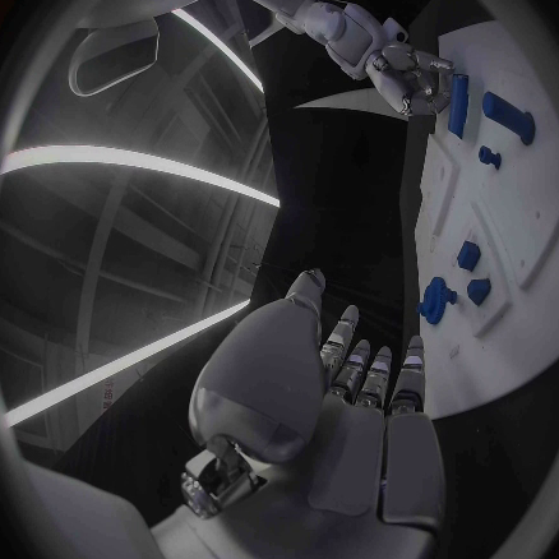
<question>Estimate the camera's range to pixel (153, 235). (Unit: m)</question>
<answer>1.695 meters</answer>
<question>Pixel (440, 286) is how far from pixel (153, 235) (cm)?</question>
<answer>226.7 centimeters</answer>
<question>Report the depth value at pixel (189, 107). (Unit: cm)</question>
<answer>191.9 centimeters</answer>
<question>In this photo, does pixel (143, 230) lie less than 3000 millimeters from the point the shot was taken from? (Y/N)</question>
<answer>Y</answer>
